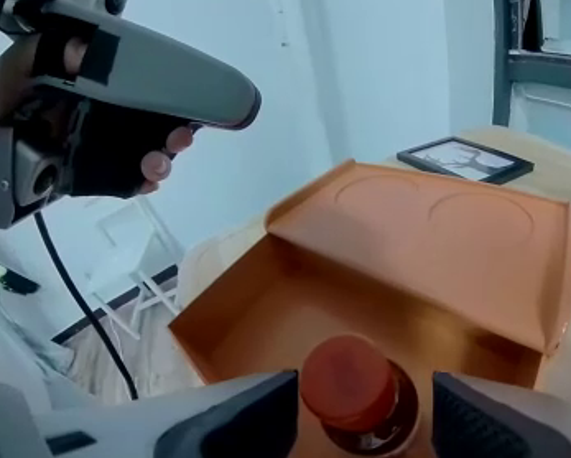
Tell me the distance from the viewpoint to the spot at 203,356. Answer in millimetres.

Around 211 millimetres

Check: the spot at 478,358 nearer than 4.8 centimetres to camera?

No

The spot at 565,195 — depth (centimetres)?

Around 20.7 centimetres

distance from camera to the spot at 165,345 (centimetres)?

Around 130.5 centimetres

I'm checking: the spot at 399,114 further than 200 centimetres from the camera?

No

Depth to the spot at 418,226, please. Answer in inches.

Around 6.6 inches

